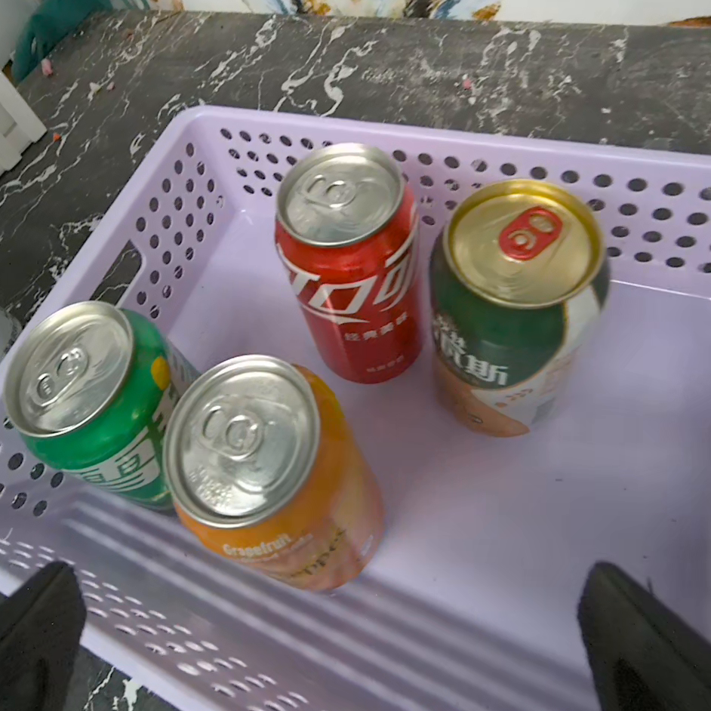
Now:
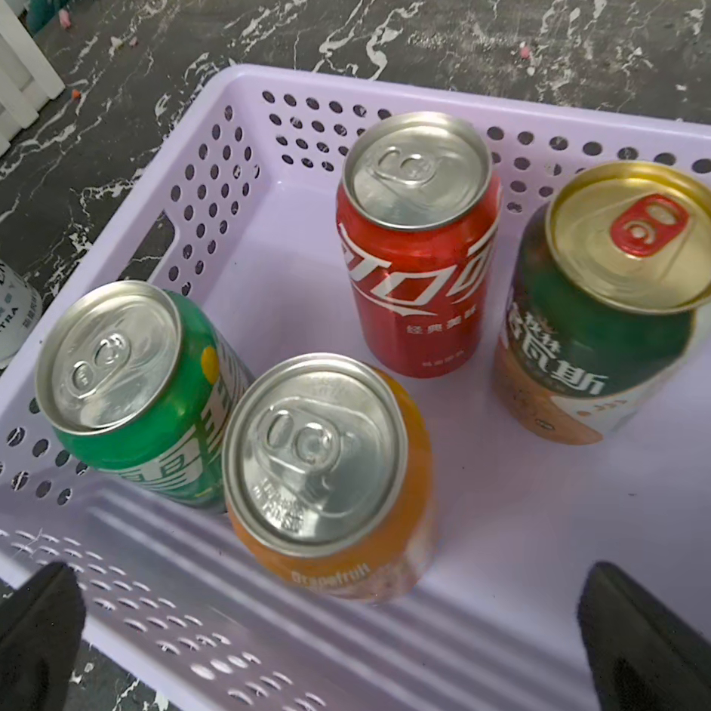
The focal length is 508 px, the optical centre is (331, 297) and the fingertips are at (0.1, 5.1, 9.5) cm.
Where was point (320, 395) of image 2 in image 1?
[249, 391]
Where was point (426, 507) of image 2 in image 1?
[345, 486]
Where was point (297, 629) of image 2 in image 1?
[253, 620]
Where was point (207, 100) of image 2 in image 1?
[169, 139]
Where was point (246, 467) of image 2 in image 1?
[185, 457]
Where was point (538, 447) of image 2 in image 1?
[472, 441]
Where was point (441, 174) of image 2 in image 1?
[362, 197]
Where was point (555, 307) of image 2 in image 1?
[456, 308]
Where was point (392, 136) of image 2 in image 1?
[320, 165]
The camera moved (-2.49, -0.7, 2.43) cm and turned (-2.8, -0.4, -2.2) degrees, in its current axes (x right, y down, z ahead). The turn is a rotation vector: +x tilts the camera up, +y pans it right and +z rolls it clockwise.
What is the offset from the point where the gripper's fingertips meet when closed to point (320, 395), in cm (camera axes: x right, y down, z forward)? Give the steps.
Match in image 1: (249, 391)
Lens distortion: small
Corrected for the turn = (249, 391) rotated by (2.8, 0.4, 2.2) degrees = (250, 362)
Parallax in x = 250 - 320 = -70 px
Pixels from centre = 250 - 331 = -81 px
Depth = (focal length * move right - pixels from centre * move ahead) / parallax = (508 * (-2.49) - (-81) * 2.43) / (-70) = (-1264.92 - (-196.83)) / (-70) = -1068.09 / (-70) = 15.3 cm
Right of the camera ~ -0.3 cm
Down from the camera ~ 2.7 cm
Offset = (right, down, depth) - fingertips = (-0.3, 2.7, 15.3) - (0.1, 5.1, 9.5) = (-0.4, -2.4, 5.8) cm
Between the fingers? no
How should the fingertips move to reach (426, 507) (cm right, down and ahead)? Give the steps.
Match in image 1: (345, 486)
Lens distortion: small
Corrected for the turn = (345, 486) rotated by (2.8, 0.4, 2.2) degrees = (342, 459)
Parallax in x = 342 - 426 = -84 px
Pixels from centre = 342 - 331 = 11 px
Depth = (focal length * move right - pixels from centre * move ahead) / parallax = (508 * (-2.49) - 11 * 2.43) / (-84) = (-1264.92 - 26.73) / (-84) = -1291.65 / (-84) = 15.4 cm
Right of the camera ~ 2.9 cm
Down from the camera ~ 5.9 cm
Offset = (right, down, depth) - fingertips = (2.9, 5.9, 15.4) - (0.1, 5.1, 9.5) = (2.8, 0.8, 5.9) cm
Between the fingers? no
